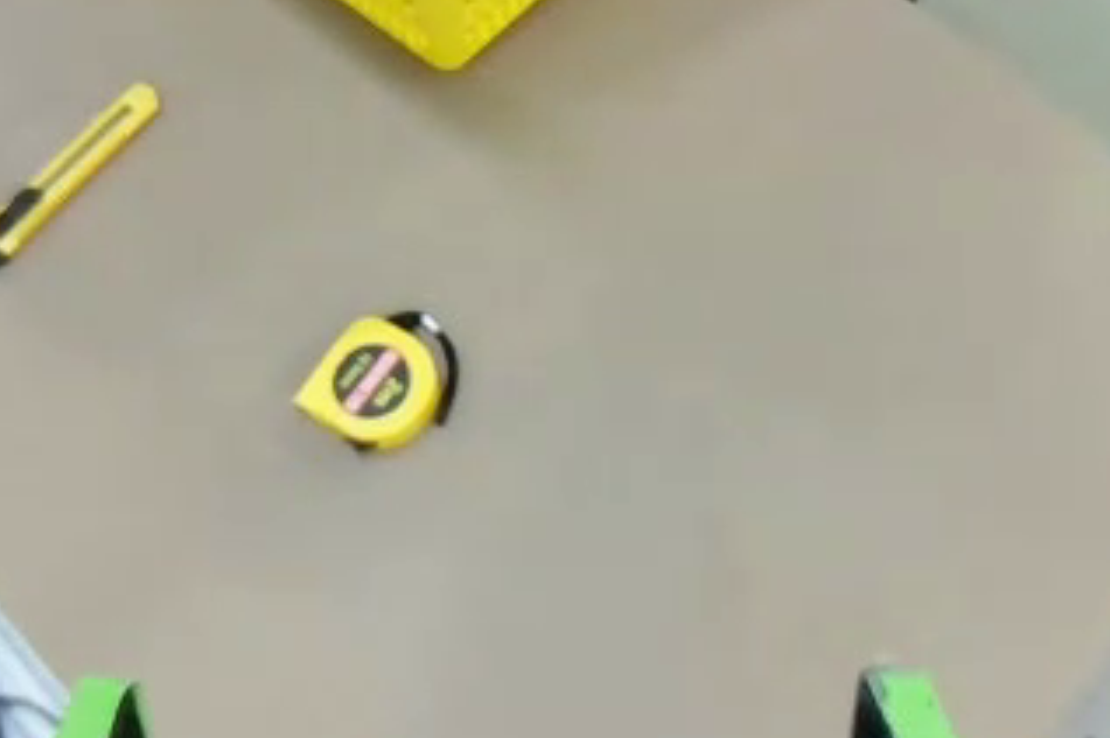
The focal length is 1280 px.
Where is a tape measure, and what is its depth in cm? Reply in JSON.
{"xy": [386, 382], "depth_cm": 61.2}
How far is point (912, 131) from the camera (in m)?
0.670
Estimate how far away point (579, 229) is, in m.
0.660
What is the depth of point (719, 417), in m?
0.615
